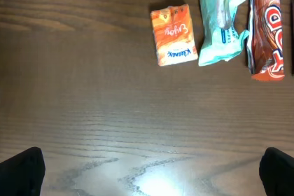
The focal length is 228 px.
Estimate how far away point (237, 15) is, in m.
0.330
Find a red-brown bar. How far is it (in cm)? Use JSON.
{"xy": [267, 20], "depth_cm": 29.6}
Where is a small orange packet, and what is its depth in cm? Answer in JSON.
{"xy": [174, 35], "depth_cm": 29.1}
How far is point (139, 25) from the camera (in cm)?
32.3
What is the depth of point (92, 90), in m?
0.322
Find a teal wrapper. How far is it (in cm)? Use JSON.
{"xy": [223, 18], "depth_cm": 28.7}
